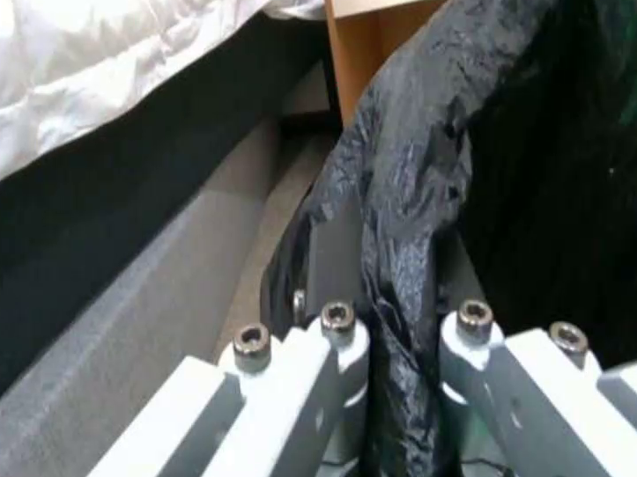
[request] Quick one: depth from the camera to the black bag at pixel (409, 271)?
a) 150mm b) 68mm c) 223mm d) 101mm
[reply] d
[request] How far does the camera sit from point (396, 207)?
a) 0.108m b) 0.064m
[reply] a
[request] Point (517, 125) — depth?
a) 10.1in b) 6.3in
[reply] b
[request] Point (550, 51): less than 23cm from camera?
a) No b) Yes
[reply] b
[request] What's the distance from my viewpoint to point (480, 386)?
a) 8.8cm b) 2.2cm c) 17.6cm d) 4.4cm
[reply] a
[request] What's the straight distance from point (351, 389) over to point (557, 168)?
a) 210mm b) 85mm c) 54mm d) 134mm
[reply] d
